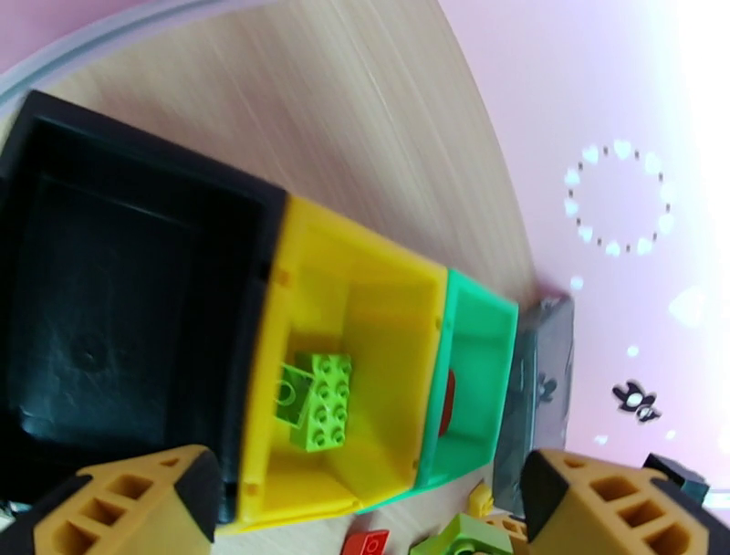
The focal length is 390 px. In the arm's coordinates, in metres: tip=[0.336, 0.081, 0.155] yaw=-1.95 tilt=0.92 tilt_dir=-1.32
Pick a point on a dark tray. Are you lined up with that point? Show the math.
Dark tray: pixel (138, 244)
Going straight down, the gripper lands at: (244, 410)
Error right in the picture ≈ -0.024 m
Error up in the picture ≈ 0.070 m
Picture right, in the arm's axes = (cos(yaw), sin(yaw)) = (cos(-1.95), sin(-1.95)) = (-0.370, -0.929)
Picture up, in the arm's axes = (-sin(yaw), cos(yaw)) = (0.929, -0.370)
Move = error right × picture right + error up × picture up = -0.024 × (-0.370, -0.929) + 0.070 × (0.929, -0.370) = (0.074, -0.004) m
Goal = tip + move = (0.336, 0.081) + (0.074, -0.004) = (0.410, 0.077) m
Distance to move = √(0.074² + (-0.004)²) = 0.074 m
Lined up (within 0.02 m)? 0.074 ≥ 0.02, so no
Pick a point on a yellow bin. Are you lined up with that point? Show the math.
Yellow bin: pixel (348, 291)
Going straight down, the gripper lands at: (244, 410)
Error right in the picture ≈ 0.125 m
Error up in the picture ≈ 0.045 m
Picture right, in the arm's axes = (cos(yaw), sin(yaw)) = (cos(-1.95), sin(-1.95)) = (-0.370, -0.929)
Picture up, in the arm's axes = (-sin(yaw), cos(yaw)) = (0.929, -0.370)
Move = error right × picture right + error up × picture up = 0.125 × (-0.370, -0.929) + 0.045 × (0.929, -0.370) = (-0.004, -0.133) m
Goal = tip + move = (0.336, 0.081) + (-0.004, -0.133) = (0.332, -0.052) m
Distance to move = √((-0.004)² + (-0.133)²) = 0.133 m
Lined up (within 0.02 m)? 0.133 ≥ 0.02, so no
